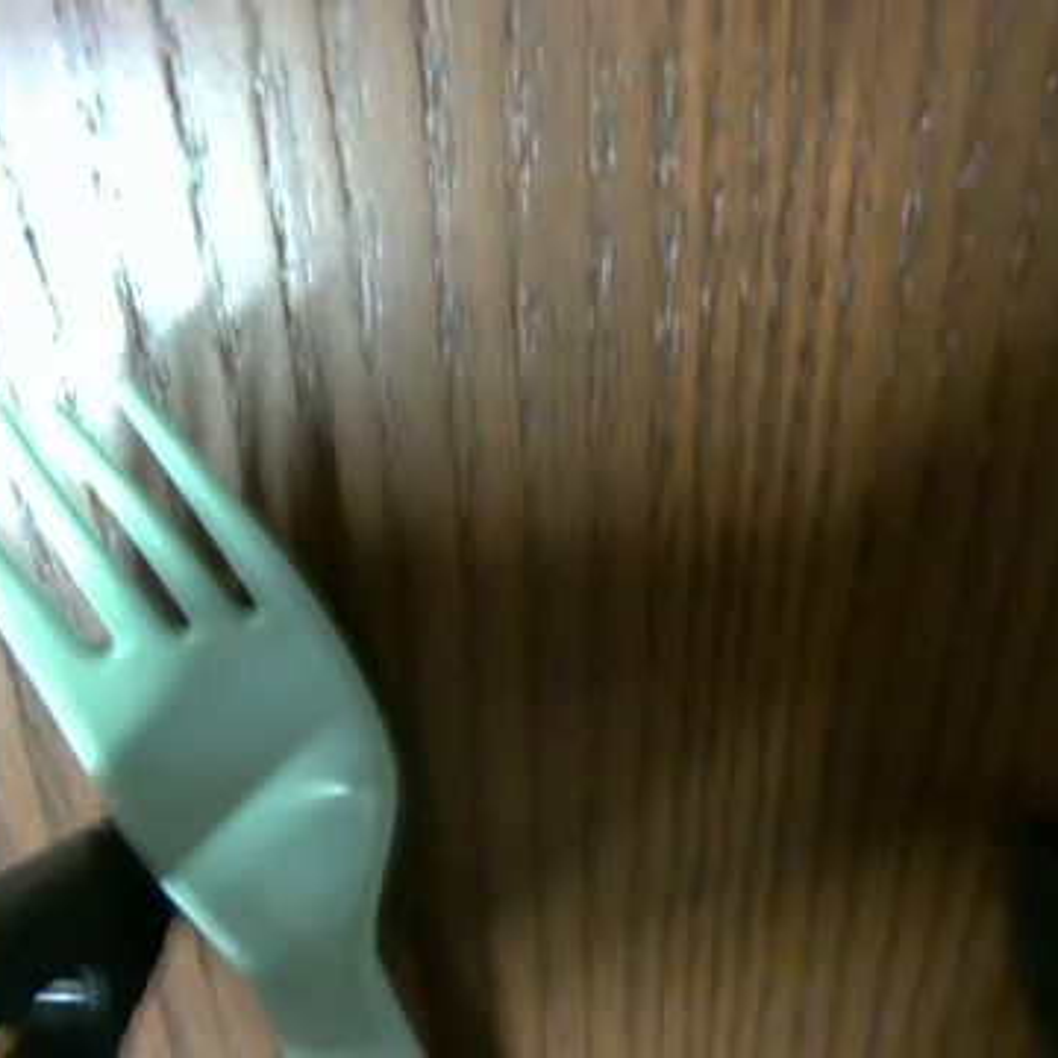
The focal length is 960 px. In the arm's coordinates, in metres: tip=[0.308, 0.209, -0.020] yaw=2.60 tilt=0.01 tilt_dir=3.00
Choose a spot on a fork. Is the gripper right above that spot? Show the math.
Fork: at (213, 709)
Going straight down, the gripper lands at: (567, 868)
Error right in the picture ≈ -0.030 m
Error up in the picture ≈ 0.023 m
Picture right, in the arm's axes = (cos(yaw), sin(yaw)) = (cos(2.60), sin(2.60)) = (-0.857, 0.516)
Picture up, in the arm's axes = (-sin(yaw), cos(yaw)) = (-0.516, -0.857)
Move = error right × picture right + error up × picture up = -0.030 × (-0.857, 0.516) + 0.023 × (-0.516, -0.857) = (0.014, -0.035) m
Target = tip + move = (0.308, 0.209) + (0.014, -0.035) = (0.322, 0.174) m
Length of the move = √(0.014² + (-0.035)²) = 0.038 m
Lined up (within 0.02 m)? 0.038 ≥ 0.02, so no
